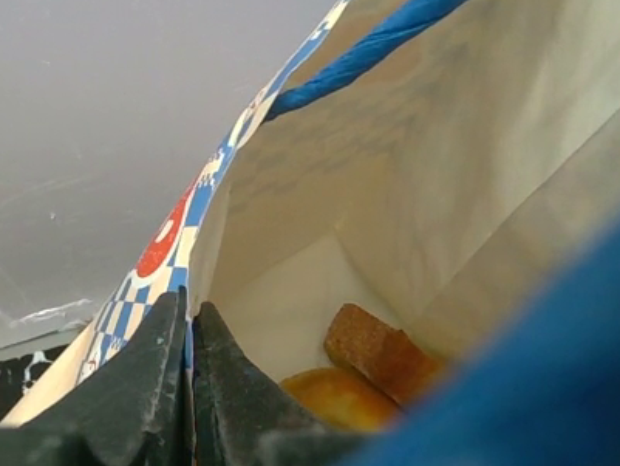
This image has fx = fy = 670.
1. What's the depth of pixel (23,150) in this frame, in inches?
Around 14.7 in.
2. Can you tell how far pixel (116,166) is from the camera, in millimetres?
The camera is 390 mm from pixel (116,166).
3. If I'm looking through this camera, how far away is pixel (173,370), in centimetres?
9.9 cm or so.
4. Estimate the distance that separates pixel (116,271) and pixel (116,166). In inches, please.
I get 3.8 in.
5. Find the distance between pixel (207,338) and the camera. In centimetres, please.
It's 11.4 cm away.
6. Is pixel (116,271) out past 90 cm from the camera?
no
